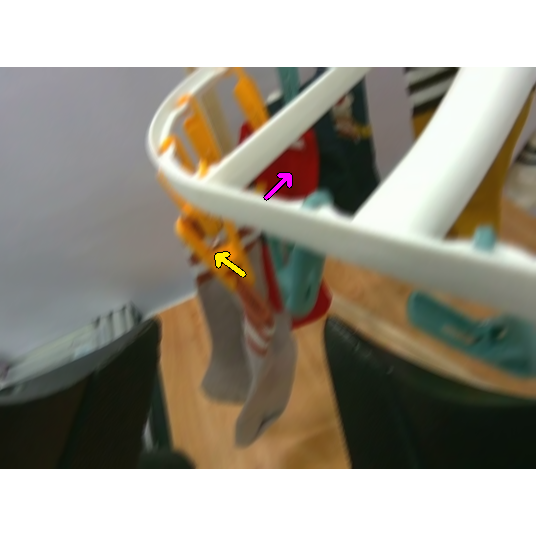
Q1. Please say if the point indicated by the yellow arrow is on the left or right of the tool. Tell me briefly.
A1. Confirmed: left.

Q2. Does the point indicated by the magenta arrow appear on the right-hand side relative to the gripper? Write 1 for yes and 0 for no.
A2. 1

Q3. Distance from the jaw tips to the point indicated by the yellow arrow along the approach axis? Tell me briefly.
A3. Around 5.3 centimeters forward.

